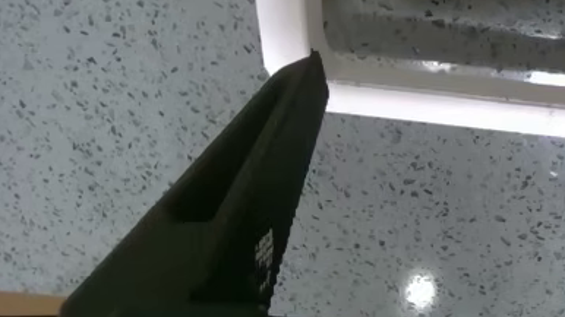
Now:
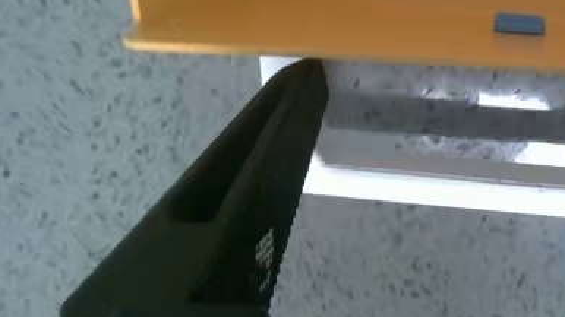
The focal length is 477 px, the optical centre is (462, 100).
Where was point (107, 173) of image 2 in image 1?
[84, 61]
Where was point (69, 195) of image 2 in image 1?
[46, 85]
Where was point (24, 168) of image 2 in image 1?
out of view
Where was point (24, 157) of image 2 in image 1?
out of view
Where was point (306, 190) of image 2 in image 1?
hidden
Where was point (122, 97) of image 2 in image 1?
out of view
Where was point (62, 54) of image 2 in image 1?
out of view
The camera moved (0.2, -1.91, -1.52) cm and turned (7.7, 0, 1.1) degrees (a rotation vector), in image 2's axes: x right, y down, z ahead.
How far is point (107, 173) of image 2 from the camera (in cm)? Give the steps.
Match in image 1: (84, 61)
Lens distortion: small
Corrected for the turn = (84, 61) rotated by (-7.7, 0, -1.1) degrees = (84, 132)
Disparity in y = 132 − 173 = -41 px
Pixels from centre = 132 − 100 = 32 px
Depth = (focal length × move down − pixels from centre × move ahead) / disparity = (477 × (-1.91) − 32 × (-1.52)) / (-41) = (-911.07 − (-48.64)) / (-41) = -862.43 / (-41) = 21.0 cm
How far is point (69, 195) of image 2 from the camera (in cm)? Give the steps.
Match in image 1: (46, 85)
Lens distortion: too large to triangulate
Depth by eye ≈ 21.0 cm
